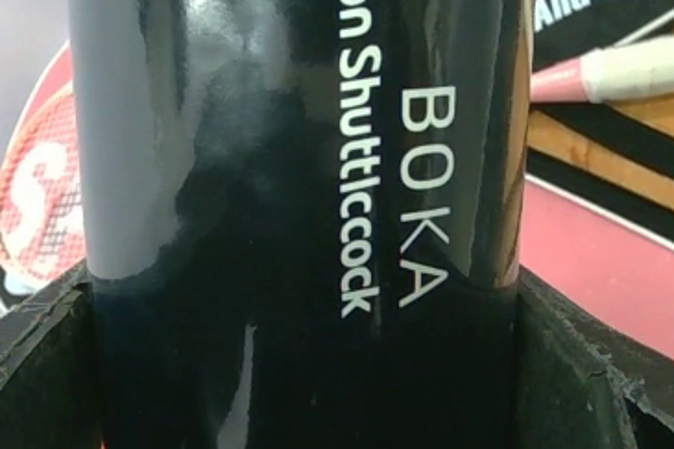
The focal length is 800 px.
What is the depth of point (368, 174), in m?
0.09
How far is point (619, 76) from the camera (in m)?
0.37
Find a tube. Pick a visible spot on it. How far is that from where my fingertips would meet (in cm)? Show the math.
Where the fingertips would meet: at (306, 277), depth ≈ 14.9 cm
Tube: at (311, 12), depth ≈ 8.8 cm
Forward = object depth - fingertip depth = 8.8 - 14.9 = -6.1 cm
Right of the fingertips ≈ 0.1 cm
Down from the fingertips ≈ -3.6 cm
Total distance = √(forward² + right² + down²) = √((-6.1)² + 0.1² + (-3.6)²) = 7.1 cm
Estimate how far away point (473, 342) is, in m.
0.11
